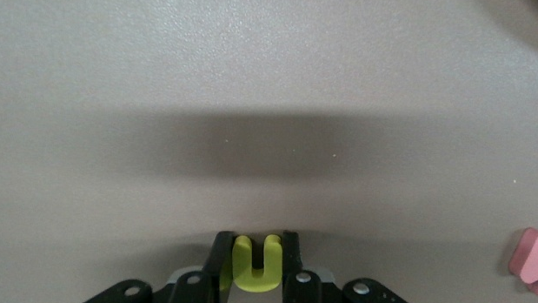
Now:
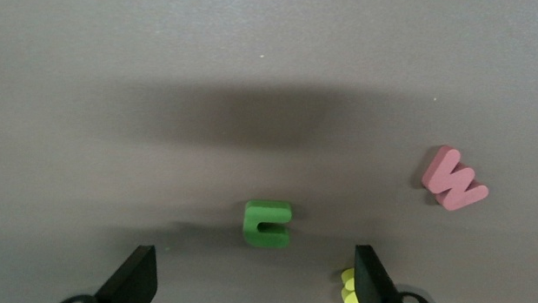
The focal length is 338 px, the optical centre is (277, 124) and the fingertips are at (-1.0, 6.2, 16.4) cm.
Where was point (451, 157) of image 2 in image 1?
out of view
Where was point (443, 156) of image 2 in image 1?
[533, 242]
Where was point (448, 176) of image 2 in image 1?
out of view
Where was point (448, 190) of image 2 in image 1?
out of view
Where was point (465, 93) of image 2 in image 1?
out of view
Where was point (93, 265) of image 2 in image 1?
out of view
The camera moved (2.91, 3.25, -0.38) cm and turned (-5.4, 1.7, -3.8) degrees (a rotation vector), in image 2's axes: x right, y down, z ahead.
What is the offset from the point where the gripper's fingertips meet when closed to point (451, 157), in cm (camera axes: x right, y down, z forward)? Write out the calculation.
Same point in image 1: out of view, so can't triangulate
Depth by eye ≈ 17.3 cm
Right of the camera = (x - centre x) × depth / focal length = (451 - 277) × 17.3 / 338 = 8.9 cm
Down from the camera = (y - centre y) × depth / focal length = (157 - 124) × 17.3 / 338 = 1.7 cm
From the fingertips = (right, down, depth) - fingertips = (8.9, 1.7, 17.3) - (-1.0, 6.2, 16.4) = (9.9, -4.5, 0.9) cm
Between the fingers? no
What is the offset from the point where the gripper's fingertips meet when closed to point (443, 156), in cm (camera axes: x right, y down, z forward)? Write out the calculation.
Same point in image 1: (533, 242)
Lens distortion: small
Without the rotation = (533, 242) rotated by (5.4, -1.7, 3.8) degrees = (504, 221)
Parallax in y = 221 - 156 = 65 px
Pixels from centre = 221 - 124 = 97 px
Depth = (focal length × move down - pixels from centre × move ahead) / parallax = (338 × 3.25 - 97 × (-0.38)) / 65 = (1098.5 - (-36.86)) / 65 = 1135.36 / 65 = 17.5 cm
Right of the camera = (x - centre x) × depth / focal length = (443 - 277) × 17.5 / 338 = 8.6 cm
Down from the camera = (y - centre y) × depth / focal length = (156 - 124) × 17.5 / 338 = 1.7 cm
From the fingertips = (right, down, depth) - fingertips = (8.6, 1.7, 17.5) - (-1.0, 6.2, 16.4) = (9.6, -4.5, 1.1) cm
Between the fingers? no
